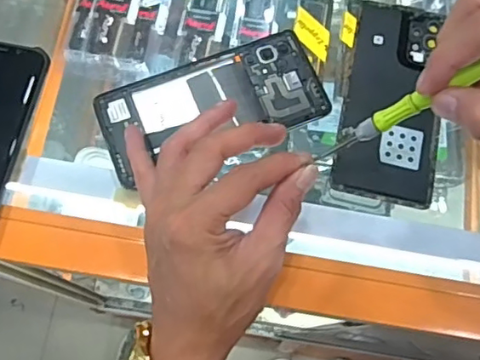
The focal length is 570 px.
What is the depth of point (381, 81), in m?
0.412
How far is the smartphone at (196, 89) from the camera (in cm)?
40.8
